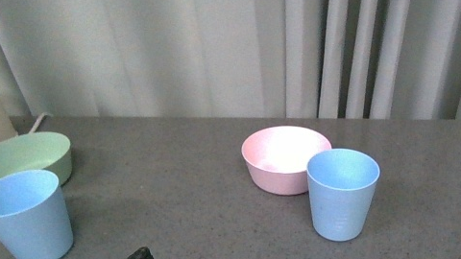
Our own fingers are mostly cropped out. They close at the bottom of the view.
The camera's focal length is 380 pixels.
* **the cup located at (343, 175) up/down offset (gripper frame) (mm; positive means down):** 155
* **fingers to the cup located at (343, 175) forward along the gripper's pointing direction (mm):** 302
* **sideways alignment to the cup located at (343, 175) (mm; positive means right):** 65
